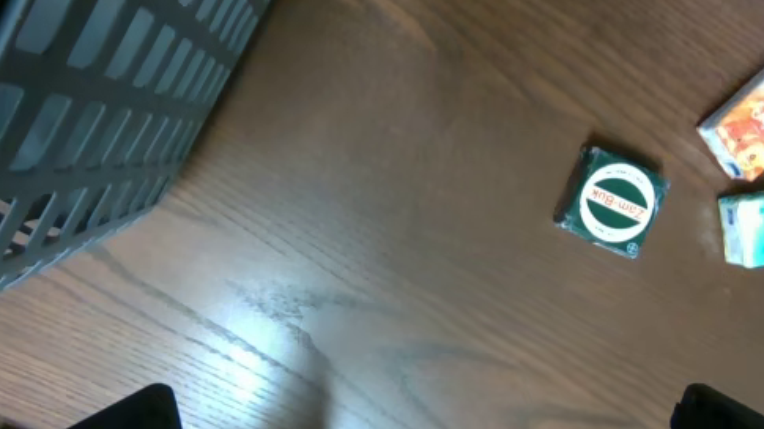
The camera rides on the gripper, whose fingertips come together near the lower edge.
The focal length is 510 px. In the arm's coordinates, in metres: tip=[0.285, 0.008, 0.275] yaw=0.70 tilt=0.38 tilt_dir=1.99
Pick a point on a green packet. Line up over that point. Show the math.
Green packet: at (610, 207)
Spot straight below the gripper: (378, 244)
Error right in the image ≈ 0.163 m
Error up in the image ≈ 0.029 m
Image right, in the arm's axes = (cos(yaw), sin(yaw)) = (cos(0.70), sin(0.70)) = (0.765, 0.644)
Image up, in the arm's axes = (-sin(yaw), cos(yaw)) = (-0.644, 0.765)
Move = error right × image right + error up × image up = 0.163 × (0.765, 0.644) + 0.029 × (-0.644, 0.765) = (0.106, 0.127) m
Target = tip + move = (0.285, 0.008) + (0.106, 0.127) = (0.391, 0.135) m
Distance to move = √(0.106² + 0.127²) = 0.165 m
Lined up already (within 0.02 m)? 0.165 ≥ 0.02, so no
